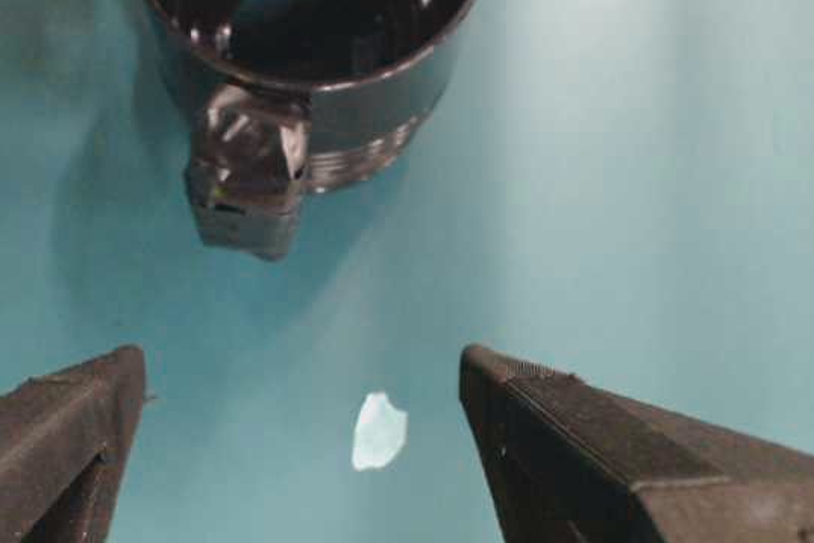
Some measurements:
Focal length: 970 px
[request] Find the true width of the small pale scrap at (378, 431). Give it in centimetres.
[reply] 1.3 cm
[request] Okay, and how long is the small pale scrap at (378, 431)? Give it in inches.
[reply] 0.7 in
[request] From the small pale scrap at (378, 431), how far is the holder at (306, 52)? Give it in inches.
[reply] 3.9 in
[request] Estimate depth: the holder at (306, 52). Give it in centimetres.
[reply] 24.9 cm
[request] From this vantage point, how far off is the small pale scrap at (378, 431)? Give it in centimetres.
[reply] 23.4 cm
